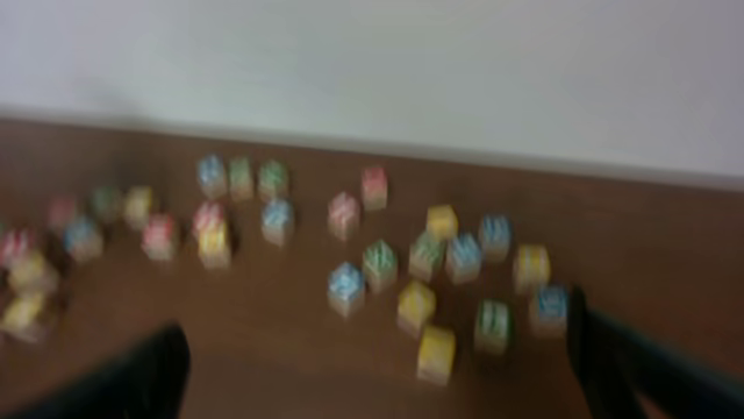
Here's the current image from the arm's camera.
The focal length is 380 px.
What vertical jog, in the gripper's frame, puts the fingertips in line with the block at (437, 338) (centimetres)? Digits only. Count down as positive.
+19.5
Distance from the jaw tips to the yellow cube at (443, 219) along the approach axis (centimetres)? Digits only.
34.9
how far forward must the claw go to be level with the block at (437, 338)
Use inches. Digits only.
8.2
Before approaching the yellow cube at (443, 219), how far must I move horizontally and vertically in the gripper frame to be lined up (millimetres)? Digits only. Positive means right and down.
(+91, +136)
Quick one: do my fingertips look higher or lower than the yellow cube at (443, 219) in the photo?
lower
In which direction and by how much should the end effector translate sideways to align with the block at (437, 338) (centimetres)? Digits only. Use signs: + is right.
+6.6
